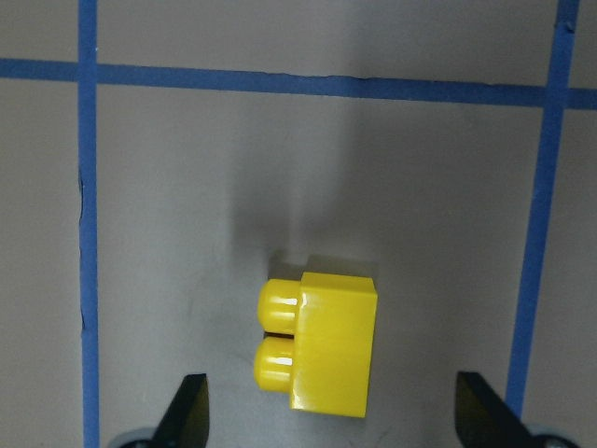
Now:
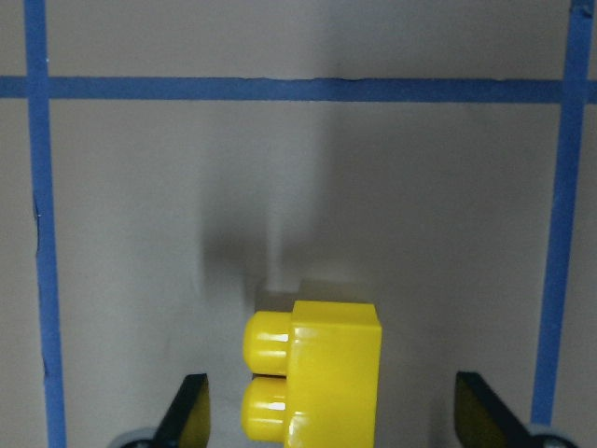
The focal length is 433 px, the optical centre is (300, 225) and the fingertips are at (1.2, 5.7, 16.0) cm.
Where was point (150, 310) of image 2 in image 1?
[178, 274]
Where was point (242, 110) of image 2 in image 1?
[265, 101]
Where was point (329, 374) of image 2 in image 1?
[331, 334]
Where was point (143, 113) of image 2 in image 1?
[178, 100]
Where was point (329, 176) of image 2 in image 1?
[338, 164]
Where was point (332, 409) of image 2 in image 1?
[331, 365]
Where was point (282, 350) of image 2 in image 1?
[291, 312]
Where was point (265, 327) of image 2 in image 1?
[277, 291]
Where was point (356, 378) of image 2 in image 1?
[353, 338]
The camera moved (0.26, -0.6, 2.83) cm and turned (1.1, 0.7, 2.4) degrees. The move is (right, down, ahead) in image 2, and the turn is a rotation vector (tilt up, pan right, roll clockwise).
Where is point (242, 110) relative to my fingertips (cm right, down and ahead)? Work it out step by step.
Match in image 1: (265, 101)
Lens distortion: small
Without the rotation = (265, 101) rotated by (-1.1, -0.7, -2.4) degrees = (255, 111)
Disparity in x = 255 - 242 = 13 px
Pixels from centre = 255 - 300 = -45 px
Depth = (focal length * move right - pixels from centre * move ahead) / disparity = (433 * 0.26 - (-45) * 2.83) / 13 = (112.58 - (-127.35)) / 13 = 239.93 / 13 = 18.5 cm
Right of the camera = (x - centre x) * depth / focal length = (242 - 300) * 18.5 / 433 = -2.5 cm
Down from the camera = (y - centre y) * depth / focal length = (110 - 225) * 18.5 / 433 = -4.9 cm
From the fingertips = (right, down, depth) - fingertips = (-2.5, -4.9, 18.5) - (1.2, 5.7, 16.0) = (-3.7, -10.6, 2.5) cm
Is that point where the fingertips would close? no
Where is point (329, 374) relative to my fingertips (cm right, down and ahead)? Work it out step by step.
Match in image 1: (331, 334)
Lens distortion: small
Without the rotation = (331, 334) rotated by (-1.1, -0.7, -2.4) degrees = (331, 341)
Disparity in y = 341 - 374 = -33 px
Pixels from centre = 341 - 225 = 116 px
Depth = (focal length * move down - pixels from centre * move ahead) / disparity = (433 * (-0.6) - 116 * 2.83) / (-33) = (-259.8 - 328.28) / (-33) = -588.08 / (-33) = 17.8 cm
Right of the camera = (x - centre x) * depth / focal length = (329 - 300) * 17.8 / 433 = 1.2 cm
Down from the camera = (y - centre y) * depth / focal length = (374 - 225) * 17.8 / 433 = 6.1 cm
From the fingertips = (right, down, depth) - fingertips = (1.2, 6.1, 17.8) - (1.2, 5.7, 16.0) = (0.0, 0.4, 1.8) cm
Is that point where the fingertips would close? no
